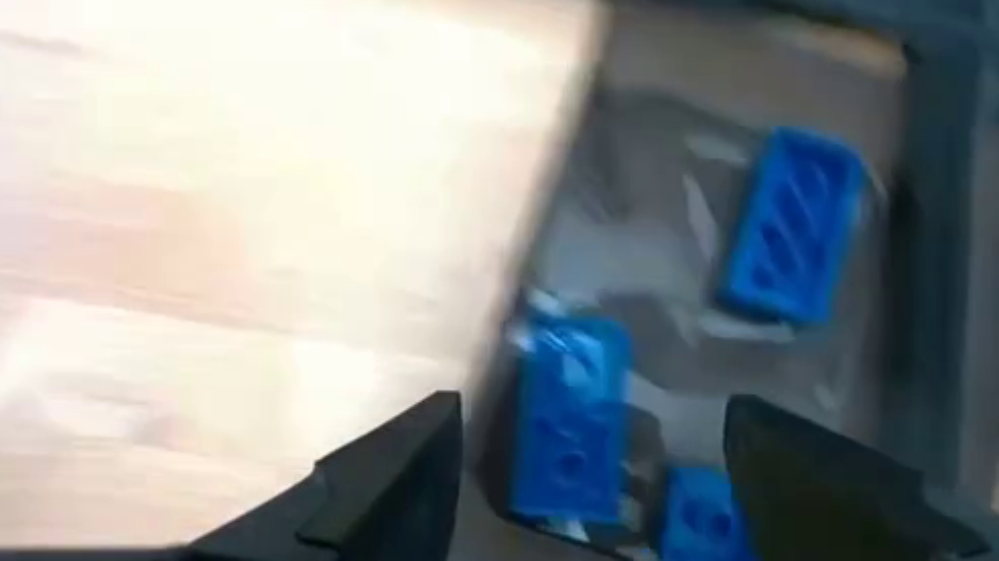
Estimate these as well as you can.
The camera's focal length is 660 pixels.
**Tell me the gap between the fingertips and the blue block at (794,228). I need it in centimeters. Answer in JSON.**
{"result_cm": 15.1}

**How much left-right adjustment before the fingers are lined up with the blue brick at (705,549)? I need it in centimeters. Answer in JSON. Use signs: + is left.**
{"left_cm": -4.2}

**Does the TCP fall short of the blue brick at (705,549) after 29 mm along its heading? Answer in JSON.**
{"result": true}

